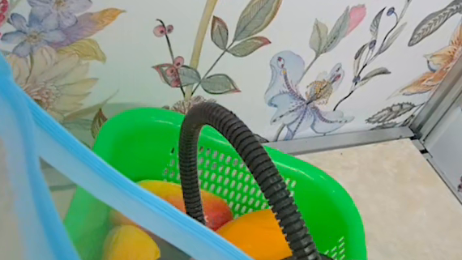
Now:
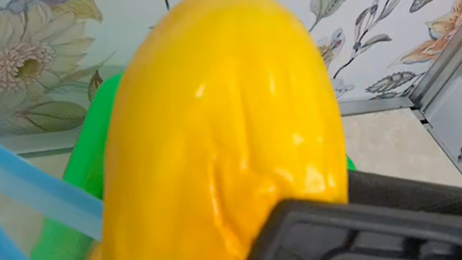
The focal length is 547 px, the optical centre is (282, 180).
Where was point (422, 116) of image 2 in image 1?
[422, 145]
